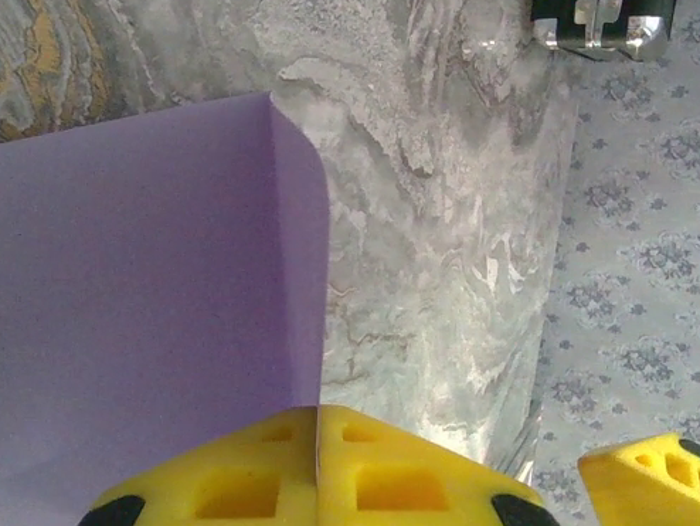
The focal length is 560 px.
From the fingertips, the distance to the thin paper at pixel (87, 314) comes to 5.1 centimetres.
